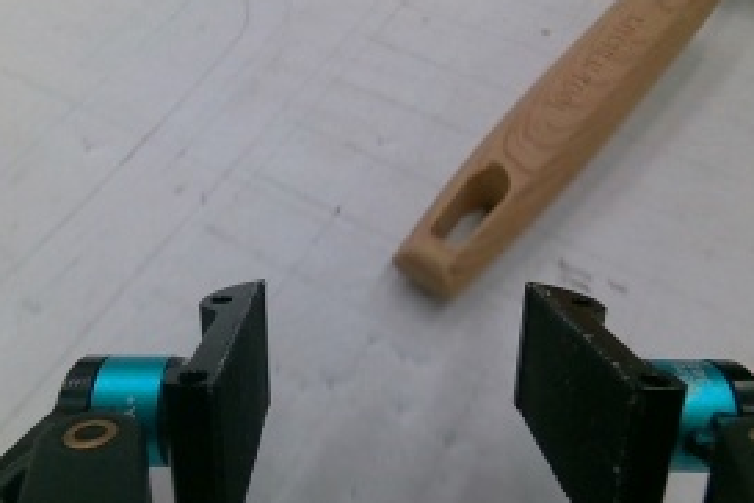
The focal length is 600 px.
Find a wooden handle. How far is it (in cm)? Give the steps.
Position in the image: (553, 128)
Endpoints: (528, 91), (594, 154)
Size in the image = √((594 − 528)² + (154 − 91)²) = 91 px
Actual size ≈ 2.1 cm
Depth = focal length × actual size / size in the image = 600 × 2.1 / 91 = 13.8 cm
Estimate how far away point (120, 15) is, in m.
0.184
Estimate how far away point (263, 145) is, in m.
0.157
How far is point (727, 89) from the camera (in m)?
0.163
